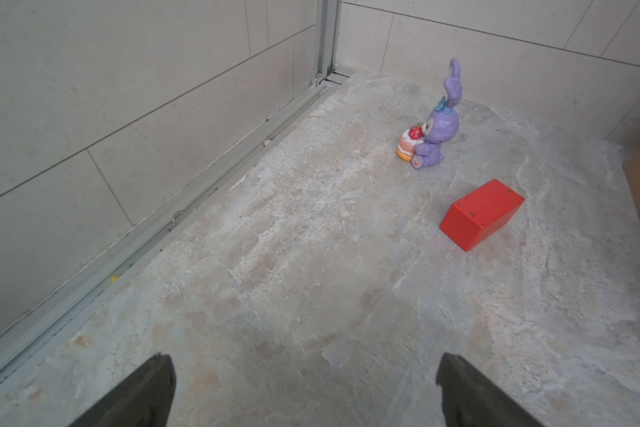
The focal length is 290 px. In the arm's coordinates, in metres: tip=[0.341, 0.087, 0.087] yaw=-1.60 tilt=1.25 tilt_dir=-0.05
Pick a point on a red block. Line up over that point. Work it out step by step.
Red block: pixel (479, 214)
Going straight down, the gripper lands at: (300, 416)
Error right in the picture ≈ 0.131 m
Error up in the picture ≈ 0.114 m
Picture right, in the arm's axes = (cos(yaw), sin(yaw)) = (cos(-1.60), sin(-1.60)) = (-0.029, -1.000)
Picture up, in the arm's axes = (-sin(yaw), cos(yaw)) = (1.000, -0.029)
Move = error right · picture right + error up · picture up = 0.131 · (-0.029, -1.000) + 0.114 · (1.000, -0.029) = (0.110, -0.134) m
Goal = tip + move = (0.341, 0.087) + (0.110, -0.134) = (0.451, -0.047) m
Distance to move = √(0.110² + (-0.134)²) = 0.173 m
Already lined up (within 0.02 m)? 0.173 ≥ 0.02, so no
